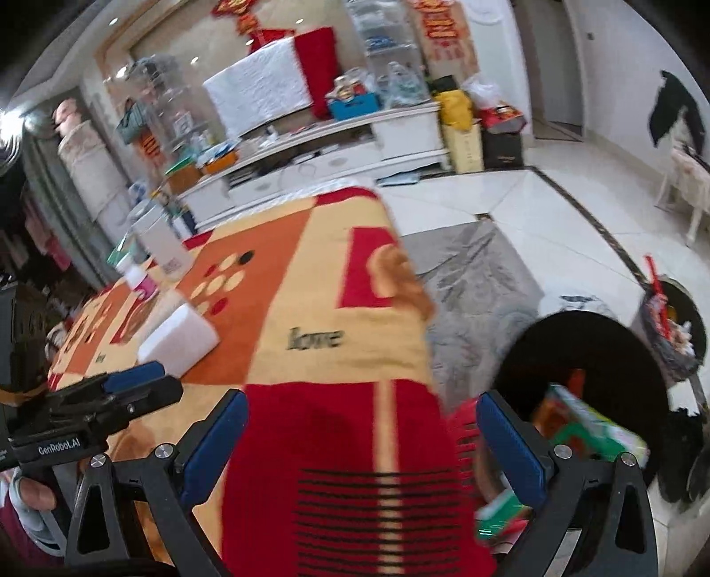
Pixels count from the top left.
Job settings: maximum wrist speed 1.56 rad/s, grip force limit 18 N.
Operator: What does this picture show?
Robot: Black gripper jaws with blue pads reach toward a table draped in a red, orange and tan patterned cloth, in a cluttered living room with a long white cabinet and a white tiled floor.
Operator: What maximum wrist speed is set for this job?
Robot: The maximum wrist speed is set to 1.56 rad/s.
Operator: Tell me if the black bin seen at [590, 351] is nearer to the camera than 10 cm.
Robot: No.
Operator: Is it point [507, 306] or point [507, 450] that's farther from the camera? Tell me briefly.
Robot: Point [507, 306] is further away.
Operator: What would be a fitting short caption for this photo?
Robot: Gripper beside a cloth-covered living room table
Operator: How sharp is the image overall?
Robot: It is somewhat soft and smeary, with little fine detail in the background.
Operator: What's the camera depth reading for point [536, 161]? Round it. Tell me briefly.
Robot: Around 147 cm.
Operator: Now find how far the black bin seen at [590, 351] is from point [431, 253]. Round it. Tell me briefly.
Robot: Best guess: 89 cm.
